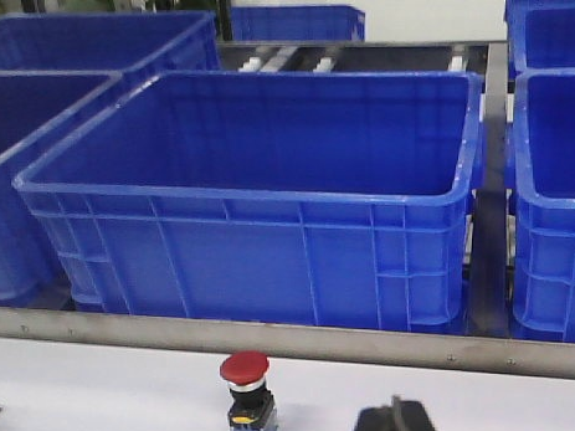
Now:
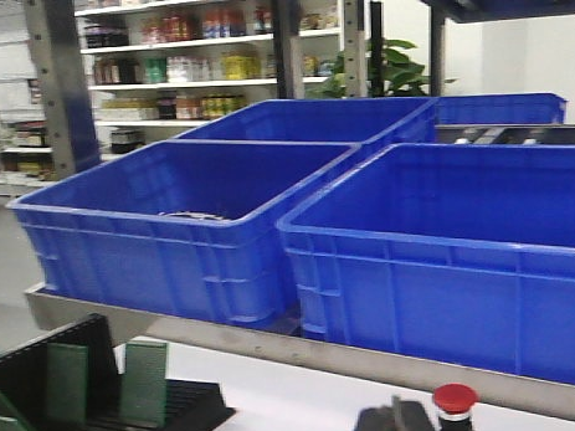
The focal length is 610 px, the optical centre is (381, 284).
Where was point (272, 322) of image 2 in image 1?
[38, 295]
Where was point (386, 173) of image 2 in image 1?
[158, 108]
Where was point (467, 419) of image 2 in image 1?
[262, 386]
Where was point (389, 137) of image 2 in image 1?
[159, 62]
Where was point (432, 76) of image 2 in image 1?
out of view
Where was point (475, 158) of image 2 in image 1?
[255, 88]
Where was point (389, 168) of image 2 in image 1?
[160, 102]
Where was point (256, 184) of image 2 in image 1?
[0, 125]
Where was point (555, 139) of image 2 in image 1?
[350, 60]
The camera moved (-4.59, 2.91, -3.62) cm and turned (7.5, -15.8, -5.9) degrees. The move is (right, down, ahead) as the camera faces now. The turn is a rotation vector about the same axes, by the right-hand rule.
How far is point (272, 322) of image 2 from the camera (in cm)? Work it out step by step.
Same point in image 1: (38, 295)
Lens distortion: small
Corrected for the turn = (38, 295) rotated by (-7.5, 15.8, 5.9) degrees = (229, 347)
Parallax in x = 229 − 272 = -43 px
Pixels from centre = 229 − 381 = -152 px
Depth = (focal length × move right − pixels from centre × move ahead) / parallax = (610 × (-4.59) − (-152) × (-3.62)) / (-43) = (-2799.9 − 550.24) / (-43) = -3350.14 / (-43) = 77.9 cm
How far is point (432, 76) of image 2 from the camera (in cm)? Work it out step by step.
Same point in image 1: out of view, so can't triangulate
Estimated depth ≈ 234.0 cm
